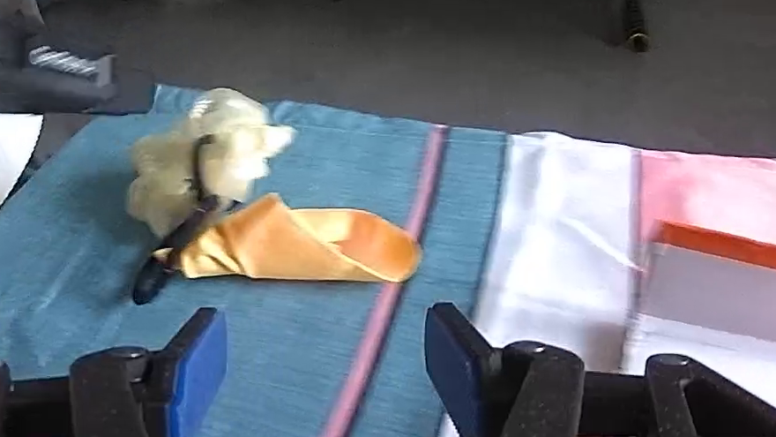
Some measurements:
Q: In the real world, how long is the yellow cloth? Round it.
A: 9 cm
